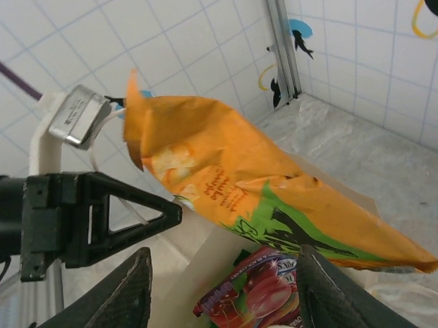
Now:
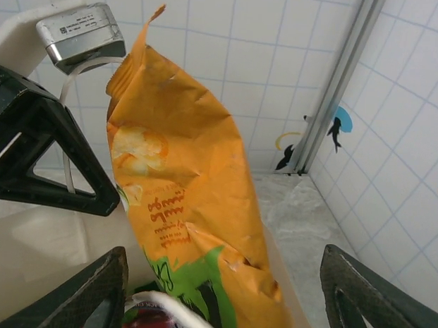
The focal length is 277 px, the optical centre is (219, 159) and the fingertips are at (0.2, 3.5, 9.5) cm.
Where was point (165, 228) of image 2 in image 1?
[225, 199]
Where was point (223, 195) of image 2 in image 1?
[246, 149]
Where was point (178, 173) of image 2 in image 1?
[209, 157]
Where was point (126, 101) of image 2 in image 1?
[149, 137]
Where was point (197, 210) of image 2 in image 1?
[237, 170]
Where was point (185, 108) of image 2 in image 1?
[188, 115]
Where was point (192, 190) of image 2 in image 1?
[225, 161]
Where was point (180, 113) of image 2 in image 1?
[187, 120]
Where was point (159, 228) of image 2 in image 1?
[222, 201]
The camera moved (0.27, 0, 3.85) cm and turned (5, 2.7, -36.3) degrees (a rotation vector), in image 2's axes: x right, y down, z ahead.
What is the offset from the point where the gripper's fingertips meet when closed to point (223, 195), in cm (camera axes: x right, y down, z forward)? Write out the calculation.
In image 1: (246, 149)
Lens distortion: small
Without the rotation = (246, 149) rotated by (-5, -2.7, 36.3) degrees = (227, 186)
Disparity in y = 186 - 195 = -9 px, too small to triangulate
Estimated depth ~ 9.3 cm
Right of the camera = (x - centre x) * depth / focal length = (223 - 219) * 9.3 / 277 = 0.1 cm
Down from the camera = (y - centre y) * depth / focal length = (195 - 159) * 9.3 / 277 = 1.2 cm
From the fingertips = (right, down, depth) - fingertips = (0.1, 1.2, 9.3) - (0.2, 3.5, 9.5) = (-0.1, -2.3, -0.2) cm
Between the fingers? no
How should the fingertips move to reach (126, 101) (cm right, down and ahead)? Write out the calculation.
In image 1: (149, 137)
Lens distortion: small
Without the rotation = (149, 137) rotated by (-5, -2.7, 36.3) degrees = (156, 118)
Disparity in x = 156 - 126 = 30 px
Pixels from centre = 156 - 219 = -63 px
Depth = (focal length * move right - pixels from centre * move ahead) / disparity = (277 * 0.27 - (-63) * 3.85) / 30 = (74.79 - (-242.55)) / 30 = 317.34 / 30 = 10.6 cm
Right of the camera = (x - centre x) * depth / focal length = (126 - 219) * 10.6 / 277 = -3.6 cm
Down from the camera = (y - centre y) * depth / focal length = (101 - 159) * 10.6 / 277 = -2.2 cm
From the fingertips = (right, down, depth) - fingertips = (-3.6, -2.2, 10.6) - (0.2, 3.5, 9.5) = (-3.8, -5.7, 1.1) cm
Between the fingers? no
